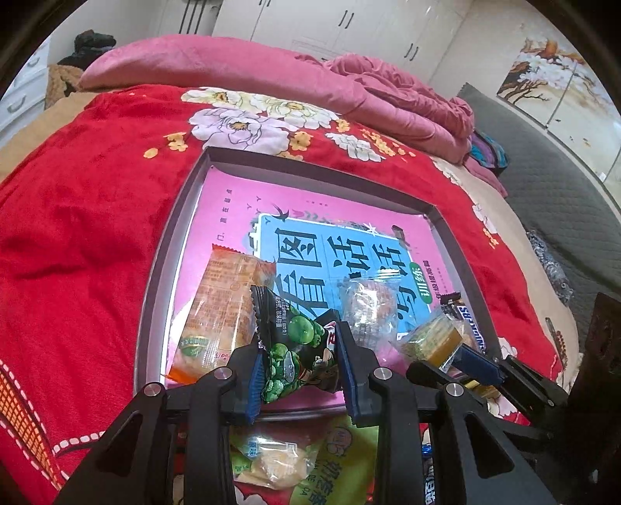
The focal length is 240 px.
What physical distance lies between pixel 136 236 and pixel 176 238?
36mm

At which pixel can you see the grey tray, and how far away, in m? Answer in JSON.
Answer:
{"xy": [163, 272], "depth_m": 0.134}

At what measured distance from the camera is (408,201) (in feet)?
0.960

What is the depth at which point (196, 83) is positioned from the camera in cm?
36.5

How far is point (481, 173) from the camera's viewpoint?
1.035 m

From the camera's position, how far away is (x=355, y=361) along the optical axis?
86 millimetres

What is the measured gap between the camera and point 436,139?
0.674 meters

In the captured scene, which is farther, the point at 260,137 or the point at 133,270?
the point at 260,137

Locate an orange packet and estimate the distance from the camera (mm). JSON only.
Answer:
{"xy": [225, 307], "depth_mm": 127}

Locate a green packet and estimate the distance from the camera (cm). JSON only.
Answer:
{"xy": [346, 458], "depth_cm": 9.4}

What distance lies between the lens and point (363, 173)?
0.323m

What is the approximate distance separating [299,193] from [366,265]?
0.345ft

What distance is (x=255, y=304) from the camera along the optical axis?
0.327ft

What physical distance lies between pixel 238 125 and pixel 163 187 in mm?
164

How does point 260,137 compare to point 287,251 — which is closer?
point 287,251

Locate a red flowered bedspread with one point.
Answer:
(78, 233)

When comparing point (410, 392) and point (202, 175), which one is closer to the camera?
point (410, 392)

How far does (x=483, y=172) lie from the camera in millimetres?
1042

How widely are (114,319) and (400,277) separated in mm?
247

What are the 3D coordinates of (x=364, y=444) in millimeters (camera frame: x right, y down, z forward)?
(30, 92, 96)

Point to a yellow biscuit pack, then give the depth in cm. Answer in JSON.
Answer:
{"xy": [272, 462], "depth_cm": 8.8}

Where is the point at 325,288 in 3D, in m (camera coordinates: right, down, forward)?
(0.015, 0.017, 0.190)
